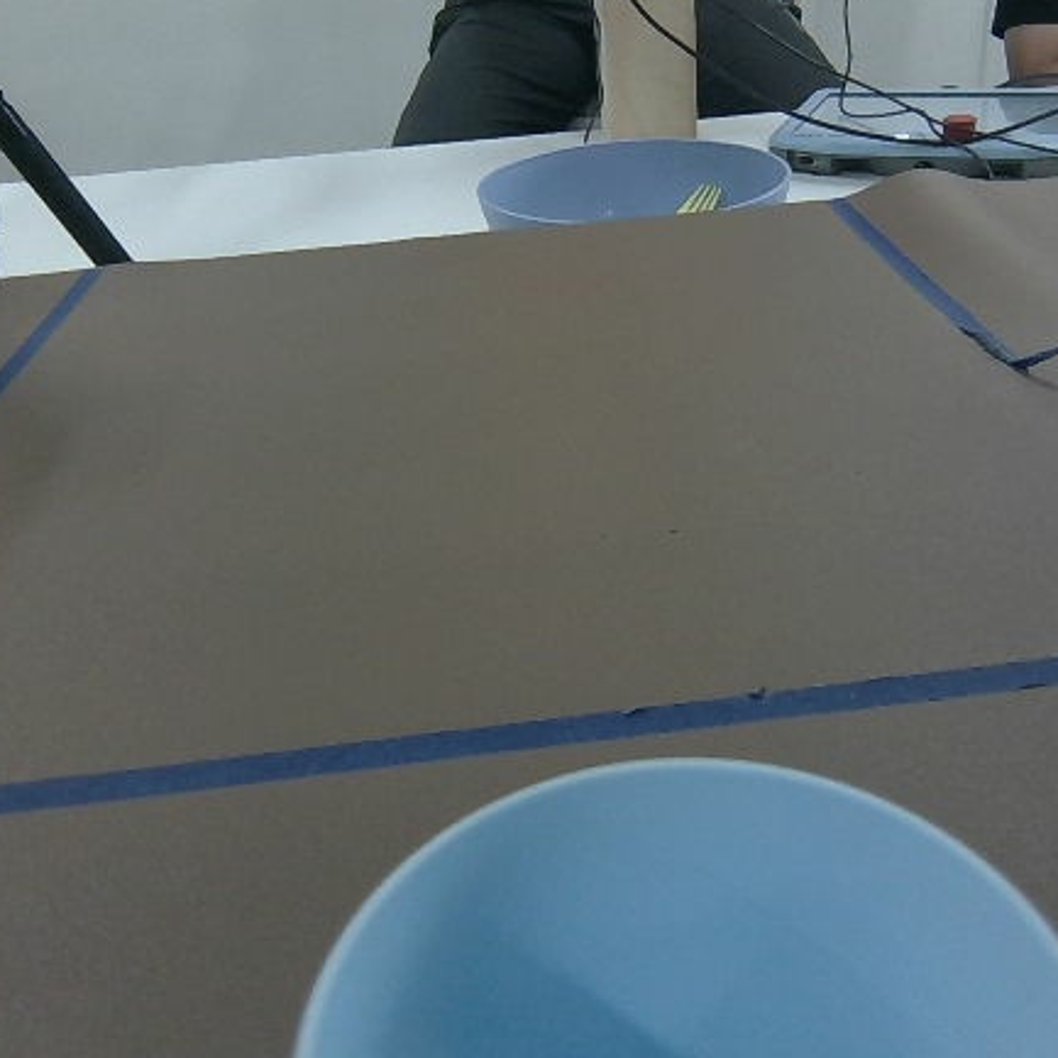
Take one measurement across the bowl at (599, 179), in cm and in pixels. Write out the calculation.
True size ≈ 19.6 cm
Edge pixels: (477, 192), (784, 165)
Size in the image = √((784 − 477)² + (192 − 165)²) = 308 px
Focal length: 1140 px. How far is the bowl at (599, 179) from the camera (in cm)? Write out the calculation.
Distance = focal length × true size / size in the image = 1140 × 19.6 / 308 = 72.5 cm
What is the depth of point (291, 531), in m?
0.362
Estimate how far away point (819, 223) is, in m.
0.590
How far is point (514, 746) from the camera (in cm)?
27.0
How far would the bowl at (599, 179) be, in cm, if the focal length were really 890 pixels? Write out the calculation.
Distance = focal length × true size / size in the image = 890 × 19.6 / 308 = 56.6 cm
